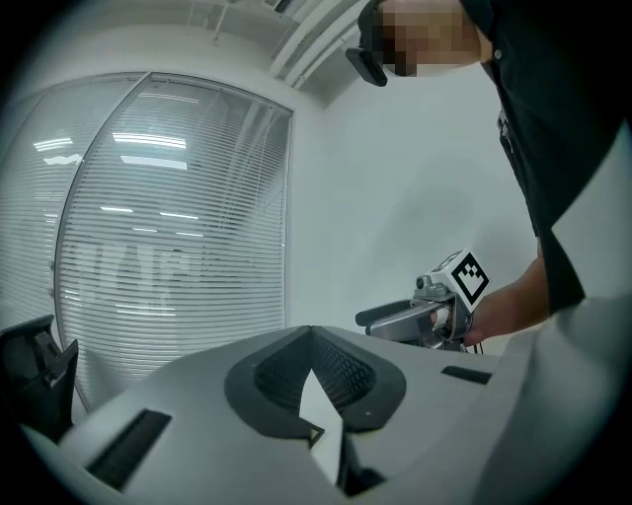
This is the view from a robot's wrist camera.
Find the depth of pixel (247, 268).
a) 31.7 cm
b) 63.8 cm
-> b
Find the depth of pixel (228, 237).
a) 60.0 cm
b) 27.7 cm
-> a
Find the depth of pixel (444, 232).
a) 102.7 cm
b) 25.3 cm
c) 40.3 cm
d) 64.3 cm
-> c
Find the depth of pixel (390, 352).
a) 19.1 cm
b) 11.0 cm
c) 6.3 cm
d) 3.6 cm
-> c
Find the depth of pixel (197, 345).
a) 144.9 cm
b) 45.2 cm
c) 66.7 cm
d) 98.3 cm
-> b
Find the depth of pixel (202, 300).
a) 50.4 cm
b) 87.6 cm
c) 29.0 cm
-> a
